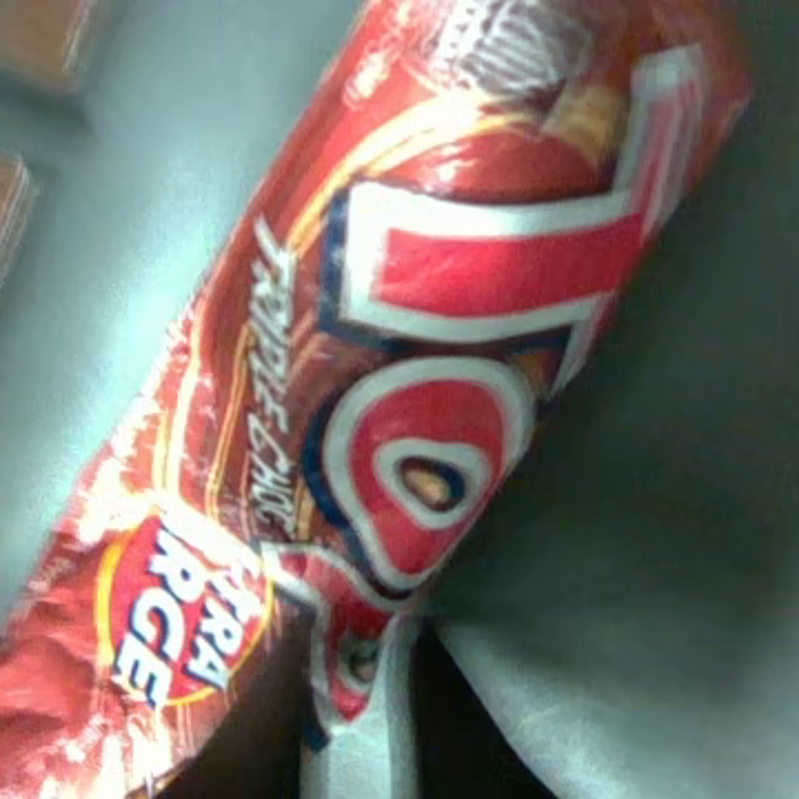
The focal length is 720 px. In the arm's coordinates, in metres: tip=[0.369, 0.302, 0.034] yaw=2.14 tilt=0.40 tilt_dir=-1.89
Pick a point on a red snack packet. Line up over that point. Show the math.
Red snack packet: at (507, 140)
Going straight down, the gripper lands at: (344, 655)
Error right in the picture ~ 0.019 m
Error up in the picture ~ 0.060 m
Picture right, in the arm's axes = (cos(yaw), sin(yaw)) = (cos(2.14), sin(2.14)) = (-0.539, 0.842)
Picture up, in the arm's axes = (-sin(yaw), cos(yaw)) = (-0.842, -0.539)
Move = error right * picture right + error up * picture up = 0.019 * (-0.539, 0.842) + 0.060 * (-0.842, -0.539) = (-0.061, -0.016) m
New position = tip + move = (0.369, 0.302) + (-0.061, -0.016) = (0.308, 0.286) m
Distance to move = sqrt((-0.061)**2 + (-0.016)**2) = 0.063 m
Lined up to begin with (within 0.02 m)? 0.063 >= 0.02, so no
